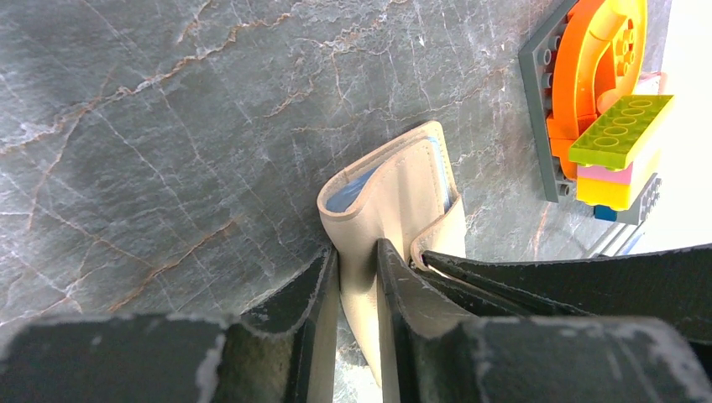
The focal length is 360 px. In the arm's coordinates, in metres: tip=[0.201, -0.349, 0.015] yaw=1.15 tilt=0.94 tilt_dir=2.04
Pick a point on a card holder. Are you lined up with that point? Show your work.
Card holder: pixel (391, 199)
Spot straight below the gripper: (342, 242)
Gap right in the picture: about 0.013 m
Gap up in the picture: about 0.019 m
Picture right, in the arm's axes = (cos(yaw), sin(yaw)) = (cos(1.15), sin(1.15)) = (0.408, 0.913)
Picture up, in the arm's axes = (-sin(yaw), cos(yaw)) = (-0.913, 0.408)
Move = gap right * picture right + gap up * picture up = 0.013 * (0.408, 0.913) + 0.019 * (-0.913, 0.408) = (-0.012, 0.020) m
Goal = tip + move = (0.201, -0.349) + (-0.012, 0.020) = (0.189, -0.329) m
Length of the move = sqrt((-0.012)^2 + 0.020^2) = 0.023 m
Lined up (within 0.02 m)? 0.023 >= 0.02, so no
